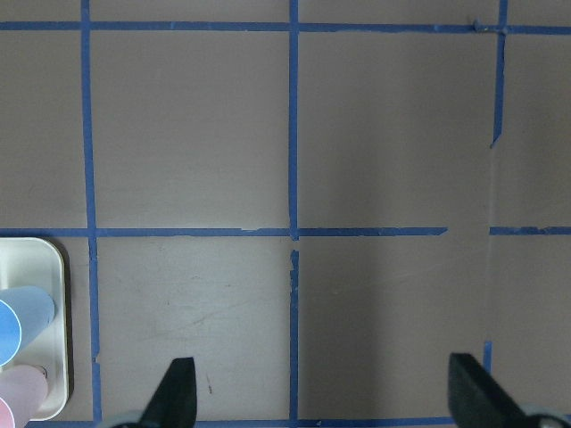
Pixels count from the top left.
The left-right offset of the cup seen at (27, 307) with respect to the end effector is 29.1 cm to the left.
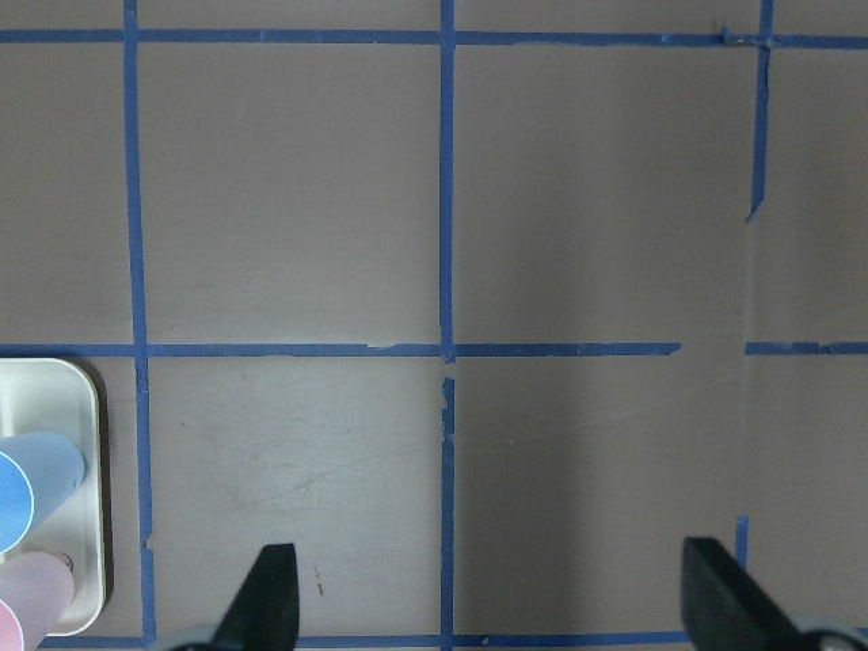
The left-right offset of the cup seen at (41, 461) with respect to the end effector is 29.3 cm to the left.
